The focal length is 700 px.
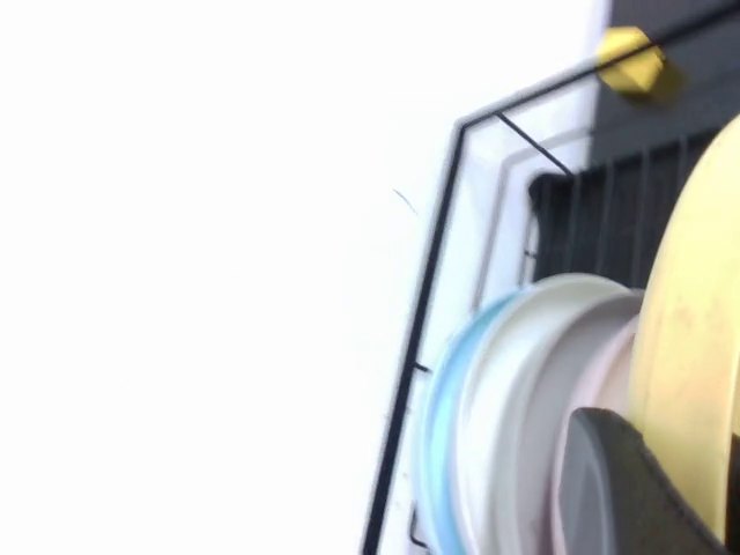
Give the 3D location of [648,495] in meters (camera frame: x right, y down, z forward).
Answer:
(0.034, 0.025, 0.084)

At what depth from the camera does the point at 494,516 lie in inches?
12.17

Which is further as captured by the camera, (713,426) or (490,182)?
(490,182)

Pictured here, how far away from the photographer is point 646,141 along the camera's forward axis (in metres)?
0.60

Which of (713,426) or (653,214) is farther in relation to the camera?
(653,214)

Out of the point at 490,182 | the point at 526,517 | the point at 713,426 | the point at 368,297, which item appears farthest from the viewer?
the point at 490,182

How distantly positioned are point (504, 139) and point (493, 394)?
350mm

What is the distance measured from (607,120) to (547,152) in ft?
0.23

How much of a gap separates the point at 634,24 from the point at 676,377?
656 mm

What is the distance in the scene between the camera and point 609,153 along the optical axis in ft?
2.06

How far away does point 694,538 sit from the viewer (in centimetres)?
7.5

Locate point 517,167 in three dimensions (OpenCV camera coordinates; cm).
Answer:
(13.6, -10.8, 62.8)

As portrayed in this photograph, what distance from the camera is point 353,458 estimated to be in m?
0.44

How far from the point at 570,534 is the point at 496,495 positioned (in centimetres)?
21.0

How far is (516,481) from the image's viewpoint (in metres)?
0.31

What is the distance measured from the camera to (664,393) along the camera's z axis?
0.369 ft

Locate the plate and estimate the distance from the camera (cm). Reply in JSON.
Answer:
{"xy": [694, 335], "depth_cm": 11.5}

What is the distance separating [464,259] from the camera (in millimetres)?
563
